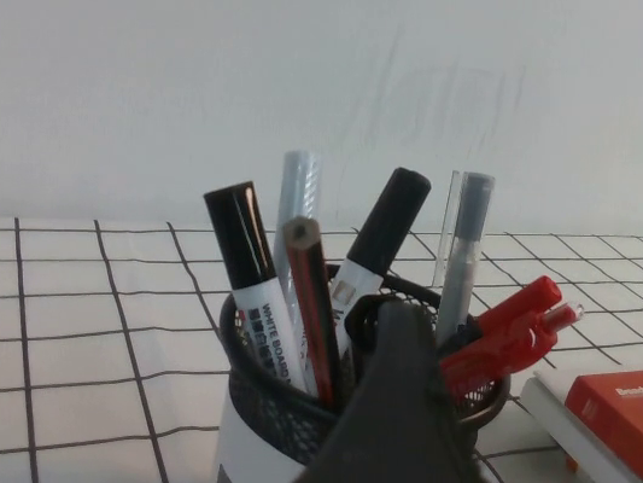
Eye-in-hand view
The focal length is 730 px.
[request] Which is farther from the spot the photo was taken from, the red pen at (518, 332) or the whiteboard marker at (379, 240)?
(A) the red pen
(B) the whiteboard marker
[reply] B
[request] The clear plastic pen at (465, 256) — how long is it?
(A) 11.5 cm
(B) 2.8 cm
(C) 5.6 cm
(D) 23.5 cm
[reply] C
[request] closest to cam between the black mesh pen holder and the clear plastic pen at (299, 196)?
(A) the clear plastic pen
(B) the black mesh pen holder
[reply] B
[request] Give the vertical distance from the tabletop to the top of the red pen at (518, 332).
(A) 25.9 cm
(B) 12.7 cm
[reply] B
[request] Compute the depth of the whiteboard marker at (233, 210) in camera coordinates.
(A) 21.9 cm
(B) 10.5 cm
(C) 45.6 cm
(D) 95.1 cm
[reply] A
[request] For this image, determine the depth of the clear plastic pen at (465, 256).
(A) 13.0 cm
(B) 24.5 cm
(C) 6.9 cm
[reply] B
